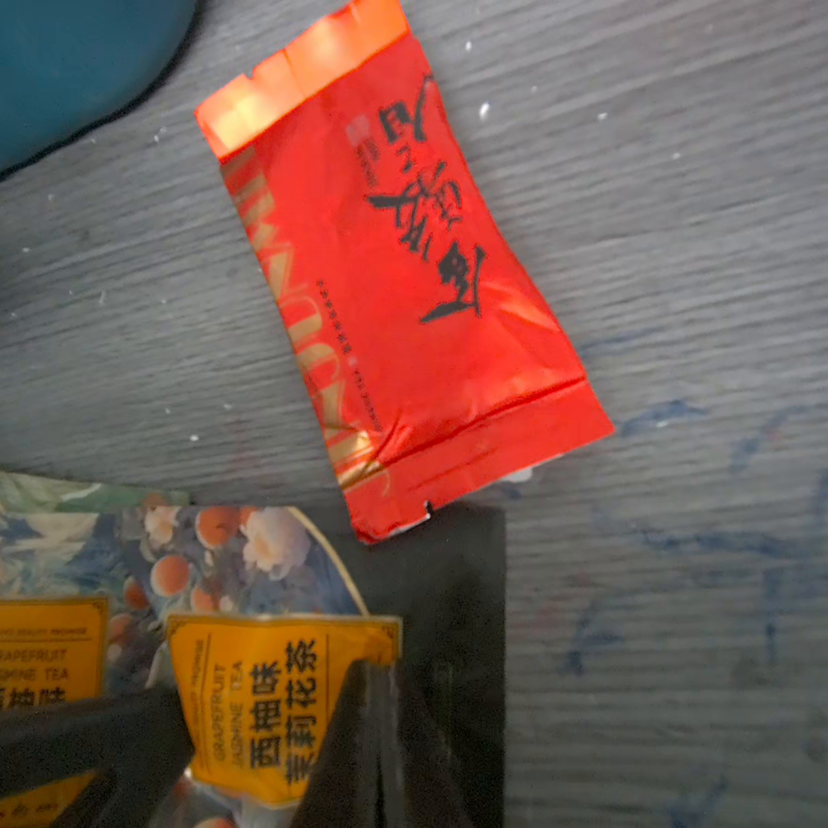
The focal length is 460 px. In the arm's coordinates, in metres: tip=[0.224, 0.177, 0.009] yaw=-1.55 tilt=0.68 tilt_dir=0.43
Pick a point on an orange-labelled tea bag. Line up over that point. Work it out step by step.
Orange-labelled tea bag: pixel (268, 709)
Spot straight below the gripper: (395, 681)
Offset right in the picture ≈ -0.022 m
Offset up in the picture ≈ -0.004 m
Picture right, in the arm's axes = (cos(yaw), sin(yaw)) = (cos(-1.55), sin(-1.55)) = (0.021, -1.000)
Picture up, in the arm's axes = (-sin(yaw), cos(yaw)) = (1.000, 0.021)
Move = offset right × picture right + offset up × picture up = -0.022 × (0.021, -1.000) + (-0.004) × (1.000, 0.021) = (-0.004, 0.022) m
New position = tip + move = (0.224, 0.177) + (-0.004, 0.022) = (0.220, 0.199) m
Distance to move = √((-0.004)² + 0.022²) = 0.022 m
Lined up to begin with (within 0.02 m)? 0.022 ≥ 0.02, so no
